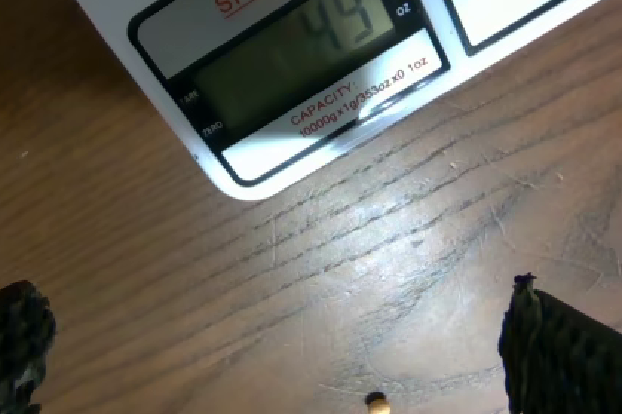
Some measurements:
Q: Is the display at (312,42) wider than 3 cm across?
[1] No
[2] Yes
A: [1]
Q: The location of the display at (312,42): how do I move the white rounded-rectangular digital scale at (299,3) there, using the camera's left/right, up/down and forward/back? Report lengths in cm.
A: 0 cm to the right, 1 cm down, 0 cm forward
